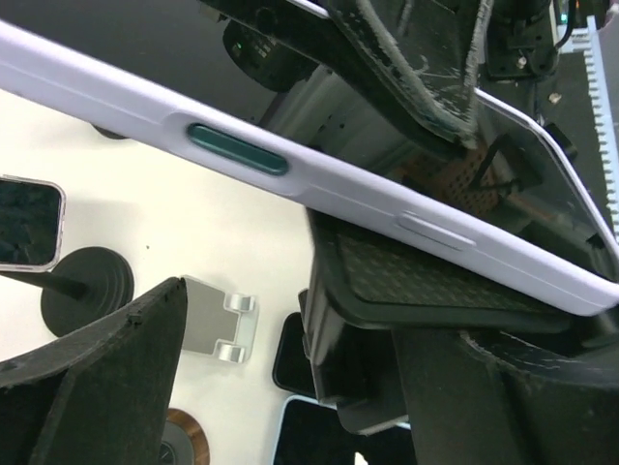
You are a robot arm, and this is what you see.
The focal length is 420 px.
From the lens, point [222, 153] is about 7.2 centimetres away.
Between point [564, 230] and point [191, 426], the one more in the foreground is point [564, 230].
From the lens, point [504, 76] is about 46.6 centimetres away.
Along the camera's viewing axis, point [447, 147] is 10.8 centimetres out.
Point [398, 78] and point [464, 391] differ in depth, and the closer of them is point [464, 391].
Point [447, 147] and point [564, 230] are 3.4 centimetres apart.
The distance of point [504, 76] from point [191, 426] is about 49.2 centimetres.
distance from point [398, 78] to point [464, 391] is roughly 7.4 centimetres
